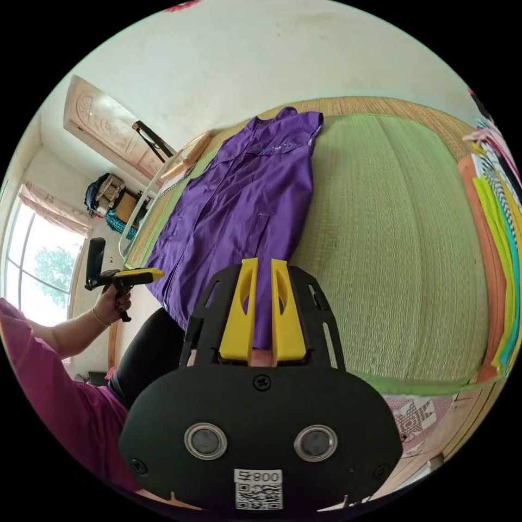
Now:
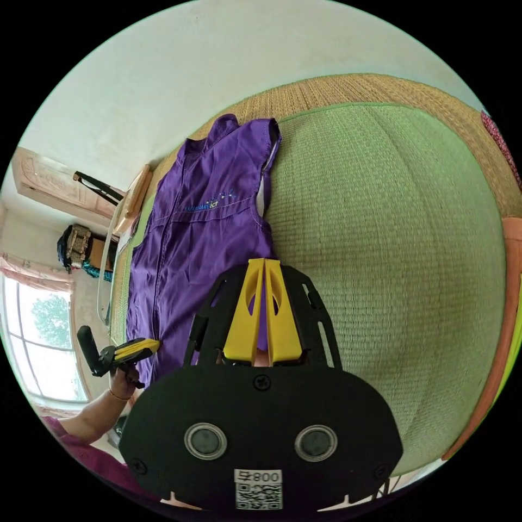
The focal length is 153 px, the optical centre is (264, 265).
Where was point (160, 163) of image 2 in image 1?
[220, 132]
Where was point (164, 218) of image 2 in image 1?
[231, 157]
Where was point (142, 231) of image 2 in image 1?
[201, 170]
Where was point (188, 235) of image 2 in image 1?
[257, 160]
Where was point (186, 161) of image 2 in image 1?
[256, 127]
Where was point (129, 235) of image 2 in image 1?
[180, 178]
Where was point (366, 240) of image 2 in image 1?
[365, 161]
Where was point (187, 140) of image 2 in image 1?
[256, 117]
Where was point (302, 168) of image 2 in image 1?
[335, 137]
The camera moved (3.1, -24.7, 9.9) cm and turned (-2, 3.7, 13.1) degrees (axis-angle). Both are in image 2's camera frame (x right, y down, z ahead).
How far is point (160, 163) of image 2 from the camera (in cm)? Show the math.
Match in image 1: (220, 132)
Lens distortion: too large to triangulate
Depth by eye: about 58.3 cm
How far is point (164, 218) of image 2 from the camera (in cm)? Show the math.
Match in image 1: (231, 157)
Lens distortion: too large to triangulate
Depth by eye: about 35.0 cm
